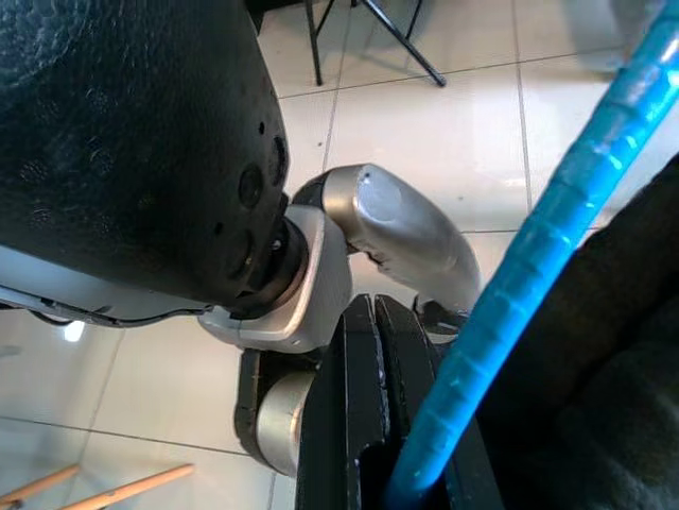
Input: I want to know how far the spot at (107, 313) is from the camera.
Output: Roughly 0.191m from the viewpoint.
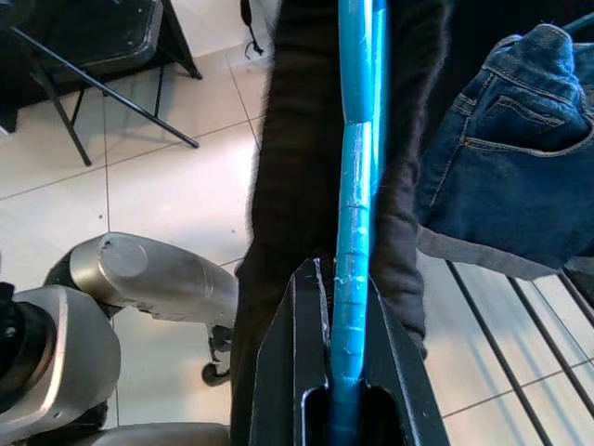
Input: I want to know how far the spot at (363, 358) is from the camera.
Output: Roughly 0.069m from the viewpoint.
